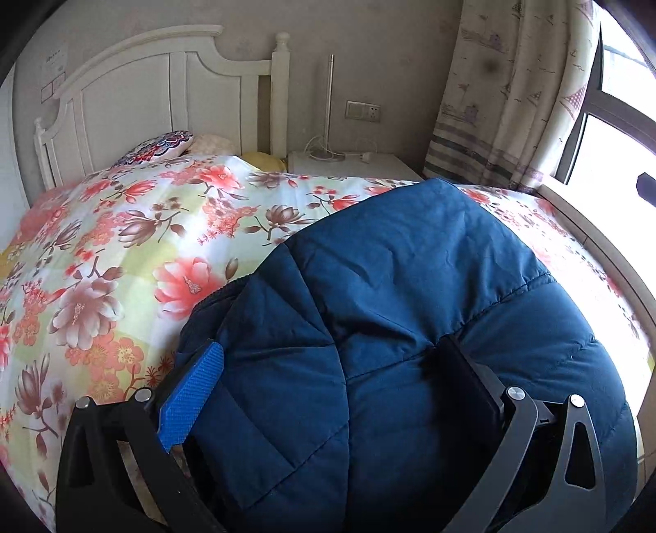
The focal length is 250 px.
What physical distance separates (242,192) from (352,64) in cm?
90.2

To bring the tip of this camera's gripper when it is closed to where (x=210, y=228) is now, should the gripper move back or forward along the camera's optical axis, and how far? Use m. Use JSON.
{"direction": "forward", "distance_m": 0.151}

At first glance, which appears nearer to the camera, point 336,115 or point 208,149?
point 208,149

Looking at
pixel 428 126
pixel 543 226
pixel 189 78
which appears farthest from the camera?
pixel 428 126

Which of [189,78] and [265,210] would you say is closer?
[265,210]

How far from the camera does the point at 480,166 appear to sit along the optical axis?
767mm

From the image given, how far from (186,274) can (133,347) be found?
0.095m

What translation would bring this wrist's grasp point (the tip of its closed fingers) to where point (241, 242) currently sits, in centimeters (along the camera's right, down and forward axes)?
(-10.3, -6.9, 15.4)

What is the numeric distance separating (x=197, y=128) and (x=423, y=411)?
1.184 metres

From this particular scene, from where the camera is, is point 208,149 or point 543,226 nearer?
point 543,226

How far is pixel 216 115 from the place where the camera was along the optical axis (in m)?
0.839

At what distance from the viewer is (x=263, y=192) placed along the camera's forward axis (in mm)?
382

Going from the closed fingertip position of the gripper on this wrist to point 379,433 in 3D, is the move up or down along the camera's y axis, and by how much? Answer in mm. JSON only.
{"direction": "down", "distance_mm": 35}

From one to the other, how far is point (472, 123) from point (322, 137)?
2.084 ft

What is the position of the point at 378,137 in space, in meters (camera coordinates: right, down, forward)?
(0.230, -0.628, 1.059)

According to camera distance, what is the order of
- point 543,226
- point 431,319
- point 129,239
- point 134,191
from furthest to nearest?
point 543,226 > point 134,191 > point 129,239 > point 431,319

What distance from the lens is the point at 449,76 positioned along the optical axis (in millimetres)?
709

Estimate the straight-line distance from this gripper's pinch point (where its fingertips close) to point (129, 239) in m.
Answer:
0.231

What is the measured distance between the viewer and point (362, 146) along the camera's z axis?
3.535 feet

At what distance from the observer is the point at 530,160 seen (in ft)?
1.576

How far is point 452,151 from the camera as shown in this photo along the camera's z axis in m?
0.825

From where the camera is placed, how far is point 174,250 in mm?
223

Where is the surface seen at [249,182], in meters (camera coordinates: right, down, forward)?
(-0.137, -0.153, 0.402)

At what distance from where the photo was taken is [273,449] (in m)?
0.086

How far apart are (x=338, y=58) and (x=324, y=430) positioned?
3.878 ft

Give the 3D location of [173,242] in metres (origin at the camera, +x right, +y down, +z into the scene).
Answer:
(-0.162, -0.031, 0.228)

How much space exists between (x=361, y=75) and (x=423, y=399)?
117.7 cm
